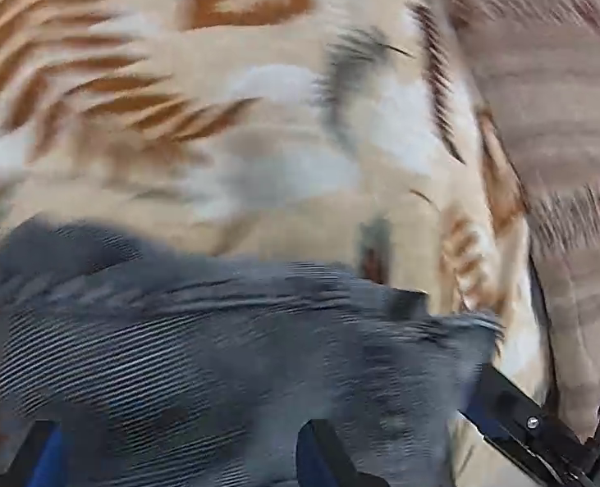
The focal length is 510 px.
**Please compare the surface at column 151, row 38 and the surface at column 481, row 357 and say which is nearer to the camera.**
The surface at column 481, row 357

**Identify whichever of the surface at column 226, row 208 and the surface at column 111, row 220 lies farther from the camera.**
The surface at column 226, row 208

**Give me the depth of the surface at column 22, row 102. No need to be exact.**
About 8 in

